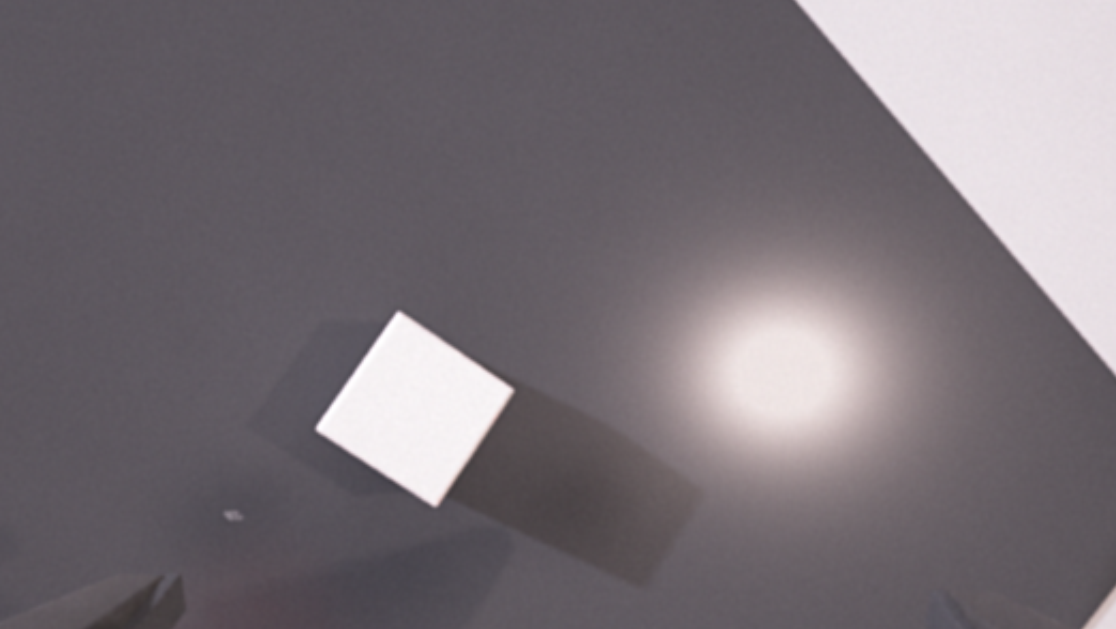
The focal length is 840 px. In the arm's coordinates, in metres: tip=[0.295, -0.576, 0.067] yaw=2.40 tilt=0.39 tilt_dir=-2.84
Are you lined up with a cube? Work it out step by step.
Cube: pixel (415, 409)
Going straight down, the gripper lands at: (487, 512)
Gap right in the picture ≈ -0.018 m
Gap up in the picture ≈ 0.024 m
Picture right, in the arm's axes = (cos(yaw), sin(yaw)) = (cos(2.40), sin(2.40)) = (-0.737, 0.675)
Picture up, in the arm's axes = (-sin(yaw), cos(yaw)) = (-0.675, -0.737)
Move = gap right × picture right + gap up × picture up = -0.018 × (-0.737, 0.675) + 0.024 × (-0.675, -0.737) = (-0.003, -0.030) m
Goal = tip + move = (0.295, -0.576) + (-0.003, -0.030) = (0.292, -0.606) m
Distance to move = √((-0.003)² + (-0.030)²) = 0.030 m
Lined up (within 0.02 m)? 0.030 ≥ 0.02, so no
